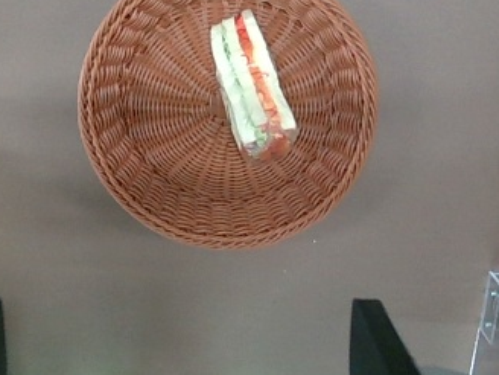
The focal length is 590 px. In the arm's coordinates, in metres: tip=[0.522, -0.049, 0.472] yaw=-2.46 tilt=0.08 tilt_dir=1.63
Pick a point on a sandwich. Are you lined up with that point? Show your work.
Sandwich: at (253, 84)
Going straight down, the gripper lands at: (229, 79)
Gap right in the picture ≈ 0.022 m
Gap up in the picture ≈ -0.003 m
Picture right, in the arm's axes = (cos(yaw), sin(yaw)) = (cos(-2.46), sin(-2.46)) = (-0.777, -0.630)
Picture up, in the arm's axes = (-sin(yaw), cos(yaw)) = (0.630, -0.777)
Move = gap right × picture right + gap up × picture up = 0.022 × (-0.777, -0.630) + (-0.003) × (0.630, -0.777) = (-0.019, -0.012) m
Target = tip + move = (0.522, -0.049) + (-0.019, -0.012) = (0.503, -0.061) m
Length of the move = √((-0.019)² + (-0.012)²) = 0.022 m
Lined up (within 0.02 m)? 0.022 ≥ 0.02, so no
